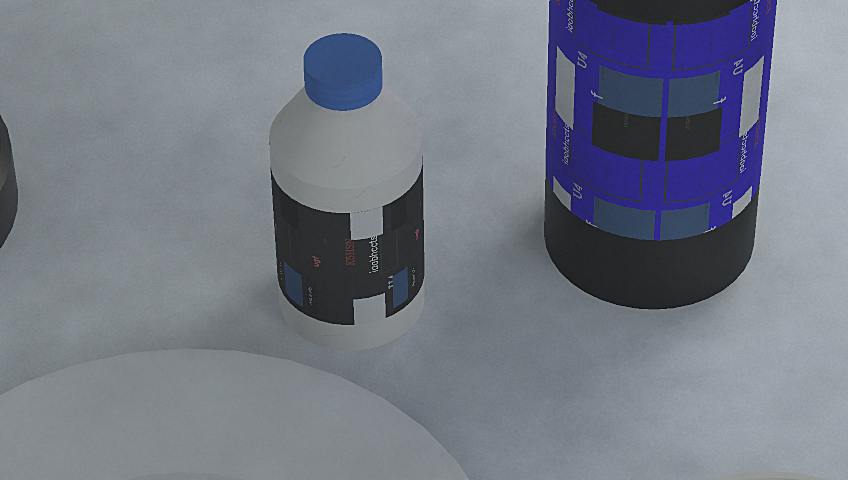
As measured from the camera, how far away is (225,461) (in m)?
1.174

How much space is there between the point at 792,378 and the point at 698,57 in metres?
0.148

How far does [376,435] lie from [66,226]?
18.7 centimetres

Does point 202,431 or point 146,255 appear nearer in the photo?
point 202,431

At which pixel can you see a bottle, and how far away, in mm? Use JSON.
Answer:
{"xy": [348, 201], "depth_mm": 1164}

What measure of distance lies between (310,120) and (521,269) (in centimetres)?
14.0

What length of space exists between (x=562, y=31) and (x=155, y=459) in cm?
22.8

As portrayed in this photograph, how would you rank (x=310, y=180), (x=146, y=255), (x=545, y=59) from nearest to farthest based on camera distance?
(x=310, y=180)
(x=146, y=255)
(x=545, y=59)

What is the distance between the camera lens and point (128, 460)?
117.4cm

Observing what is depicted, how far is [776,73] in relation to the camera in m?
1.339

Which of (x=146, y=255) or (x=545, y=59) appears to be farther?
(x=545, y=59)

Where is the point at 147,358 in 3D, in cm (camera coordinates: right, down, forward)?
(-10.9, 4.7, 119.6)

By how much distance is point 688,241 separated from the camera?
1212mm

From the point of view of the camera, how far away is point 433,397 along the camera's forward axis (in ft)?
3.951

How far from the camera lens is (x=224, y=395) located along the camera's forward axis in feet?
3.897

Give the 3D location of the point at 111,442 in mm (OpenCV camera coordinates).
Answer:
(-121, 79, 1177)

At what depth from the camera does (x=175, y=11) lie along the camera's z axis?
1.373m

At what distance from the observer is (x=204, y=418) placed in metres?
1.183
